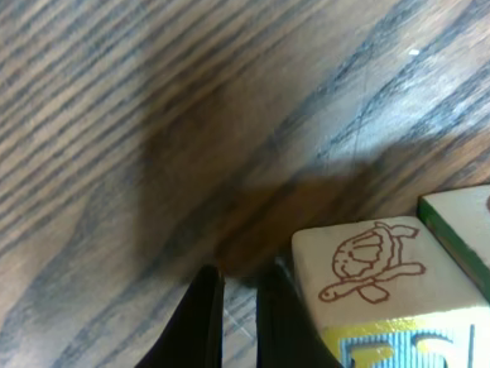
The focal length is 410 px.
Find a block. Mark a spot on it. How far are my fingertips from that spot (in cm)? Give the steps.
Where the fingertips would meet: at (231, 286), depth ≈ 9.5 cm
Block: at (400, 311), depth ≈ 6.9 cm
Ahead = object depth − fingertip depth = 6.9 − 9.5 = -2.6 cm
Right of the fingertips ≈ 2.9 cm
Down from the fingertips ≈ -0.5 cm
Distance = √(ahead² + right² + down²) = √((-2.6)² + 2.9² + (-0.5)²) = 3.9 cm
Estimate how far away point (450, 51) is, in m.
0.083
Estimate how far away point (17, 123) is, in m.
0.088
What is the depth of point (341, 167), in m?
0.091
